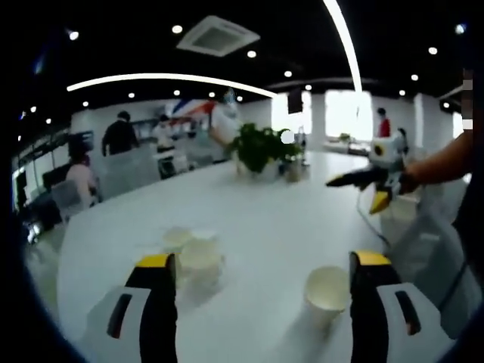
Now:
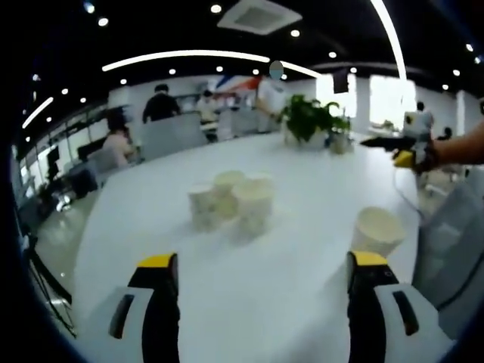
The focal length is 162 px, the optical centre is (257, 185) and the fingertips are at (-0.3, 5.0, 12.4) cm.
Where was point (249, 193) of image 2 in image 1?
[198, 259]
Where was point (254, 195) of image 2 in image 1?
[201, 260]
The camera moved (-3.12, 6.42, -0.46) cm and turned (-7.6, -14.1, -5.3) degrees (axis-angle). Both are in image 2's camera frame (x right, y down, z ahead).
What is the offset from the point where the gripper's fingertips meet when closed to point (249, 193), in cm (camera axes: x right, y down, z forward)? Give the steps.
In image 1: (198, 259)
Lens distortion: too large to triangulate
Depth by eye ≈ 26.3 cm
Right of the camera = (x - centre x) × depth / focal length = (249 - 257) × 26.3 / 162 = -1.3 cm
Down from the camera = (y - centre y) × depth / focal length = (193 - 185) × 26.3 / 162 = 1.3 cm
Offset = (right, down, depth) - fingertips = (-1.3, 1.3, 26.3) - (-0.3, 5.0, 12.4) = (-1.0, -3.7, 13.9) cm
If I closed now, would that point be between the fingertips? no
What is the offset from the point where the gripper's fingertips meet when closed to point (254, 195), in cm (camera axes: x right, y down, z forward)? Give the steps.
In image 1: (201, 260)
Lens distortion: too large to triangulate
Depth by eye ≈ 25.9 cm
Right of the camera ≈ -0.6 cm
Down from the camera ≈ 1.4 cm
Offset = (right, down, depth) - fingertips = (-0.6, 1.4, 25.9) - (-0.3, 5.0, 12.4) = (-0.3, -3.6, 13.5) cm
If I closed now, would that point be between the fingertips? no
